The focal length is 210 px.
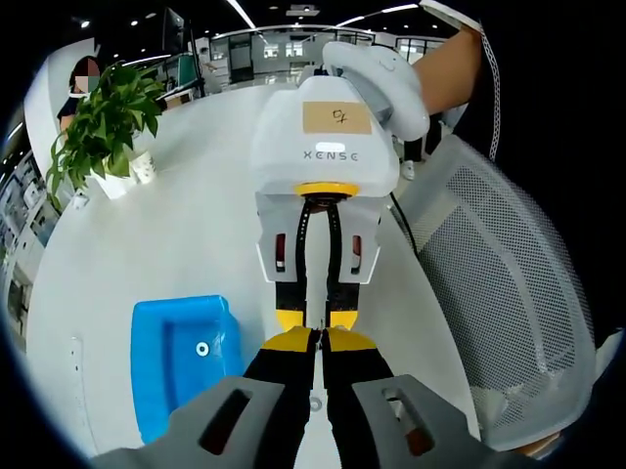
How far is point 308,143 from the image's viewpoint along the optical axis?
6.8 centimetres

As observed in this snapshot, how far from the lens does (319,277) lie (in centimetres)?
24.3

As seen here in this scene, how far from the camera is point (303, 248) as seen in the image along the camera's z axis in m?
0.142

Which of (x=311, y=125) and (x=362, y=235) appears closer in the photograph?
(x=311, y=125)

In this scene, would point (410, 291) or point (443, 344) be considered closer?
point (443, 344)

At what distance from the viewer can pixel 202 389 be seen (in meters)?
0.145

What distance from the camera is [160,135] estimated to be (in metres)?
0.615

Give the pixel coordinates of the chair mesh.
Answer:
(489, 275)

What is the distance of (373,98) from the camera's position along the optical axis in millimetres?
72

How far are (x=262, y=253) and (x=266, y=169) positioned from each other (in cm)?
7.9

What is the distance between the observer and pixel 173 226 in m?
0.289

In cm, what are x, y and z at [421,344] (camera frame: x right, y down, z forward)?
(11.6, 12.2, 18.7)

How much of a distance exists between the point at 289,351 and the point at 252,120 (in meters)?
0.708

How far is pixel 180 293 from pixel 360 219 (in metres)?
0.237

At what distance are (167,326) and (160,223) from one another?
20.0 cm

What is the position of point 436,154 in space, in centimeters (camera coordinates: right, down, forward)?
(17.2, -11.7, 24.7)

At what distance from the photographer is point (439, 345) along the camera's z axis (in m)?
0.183

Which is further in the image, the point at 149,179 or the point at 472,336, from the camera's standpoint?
the point at 149,179
